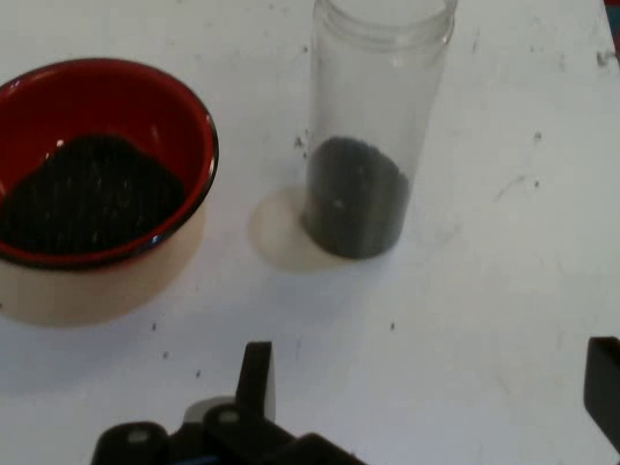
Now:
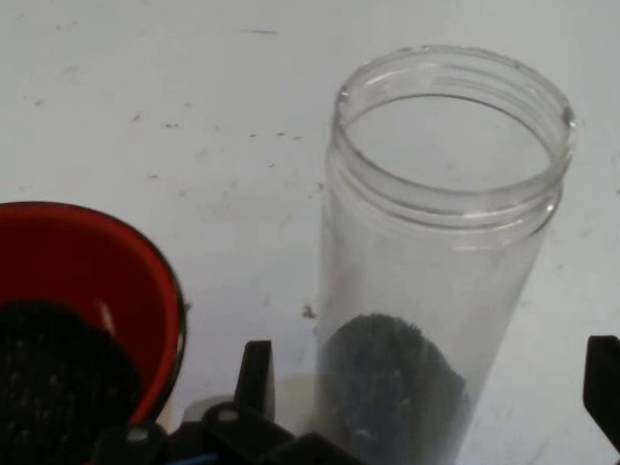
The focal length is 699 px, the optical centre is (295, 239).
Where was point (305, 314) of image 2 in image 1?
[297, 144]
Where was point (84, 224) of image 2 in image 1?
[136, 75]
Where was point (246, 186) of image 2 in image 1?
[246, 50]
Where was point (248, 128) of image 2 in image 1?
[245, 3]
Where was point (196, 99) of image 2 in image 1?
out of view
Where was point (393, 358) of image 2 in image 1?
[357, 144]
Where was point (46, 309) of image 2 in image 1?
[109, 141]
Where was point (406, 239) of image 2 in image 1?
[363, 61]
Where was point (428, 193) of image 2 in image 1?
[374, 30]
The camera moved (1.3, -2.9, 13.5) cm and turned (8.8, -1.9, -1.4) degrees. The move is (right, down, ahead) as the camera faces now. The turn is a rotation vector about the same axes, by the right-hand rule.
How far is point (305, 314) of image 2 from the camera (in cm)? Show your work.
Same point in image 1: (297, 144)
Lens distortion: small
Without the rotation = (297, 144) rotated by (-8.8, 1.9, 1.4) degrees = (321, 252)
Disparity in y = 252 - 314 = -62 px
Pixels from centre = 252 - 239 = 13 px
Depth = (focal length * move down - pixels from centre * move ahead) / disparity = (699 * (-2.9) - 13 * 13.5) / (-62) = (-2027.1 - 175.5) / (-62) = -2202.6 / (-62) = 35.5 cm
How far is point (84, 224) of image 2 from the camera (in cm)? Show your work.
Same point in image 1: (136, 75)
Lens distortion: small
Without the rotation = (136, 75) rotated by (-8.8, 1.9, 1.4) degrees = (166, 182)
Disparity in x = 166 - 84 = 82 px
Pixels from centre = 166 - 295 = -129 px
Depth = (focal length * move right - pixels from centre * move ahead) / disparity = (699 * 1.3 - (-129) * 13.5) / 82 = (908.7 - (-1741.5)) / 82 = 2650.2 / 82 = 32.3 cm
